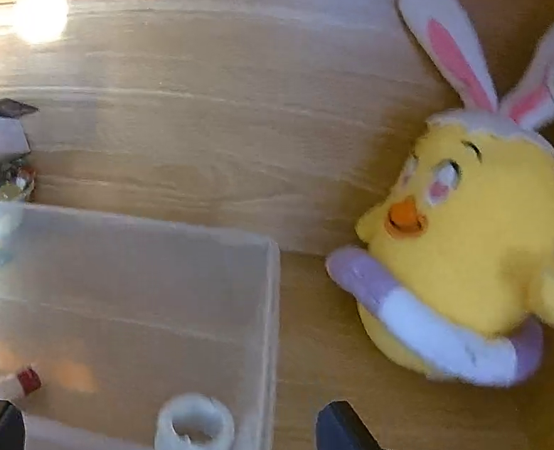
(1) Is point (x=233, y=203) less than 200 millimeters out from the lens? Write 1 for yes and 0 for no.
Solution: 0
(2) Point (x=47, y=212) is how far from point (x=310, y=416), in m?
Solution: Just about 0.210 meters.
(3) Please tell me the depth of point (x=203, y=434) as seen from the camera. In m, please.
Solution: It's 0.199 meters away.
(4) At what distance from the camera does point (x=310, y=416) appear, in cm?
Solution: Close to 24.5 centimeters.
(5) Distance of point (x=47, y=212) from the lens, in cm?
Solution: It's 25.4 centimeters away.
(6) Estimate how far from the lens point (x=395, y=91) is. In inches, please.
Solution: It's 13.2 inches away.
